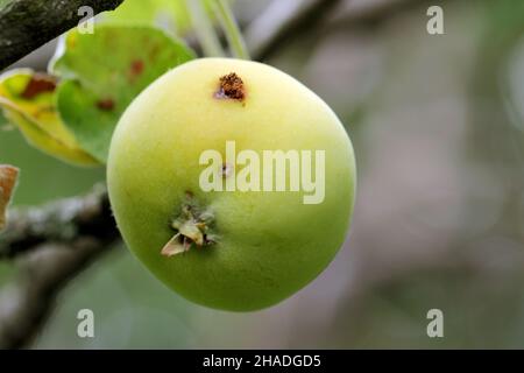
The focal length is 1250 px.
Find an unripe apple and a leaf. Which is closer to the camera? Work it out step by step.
Unripe apple: pixel (229, 159), depth: about 26.6 cm
Leaf: pixel (110, 77), depth: about 34.4 cm
Compare the depths: 26.6 < 34.4
Closer: unripe apple
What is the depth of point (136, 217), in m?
0.275
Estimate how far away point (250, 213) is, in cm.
26.8
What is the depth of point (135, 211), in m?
0.274
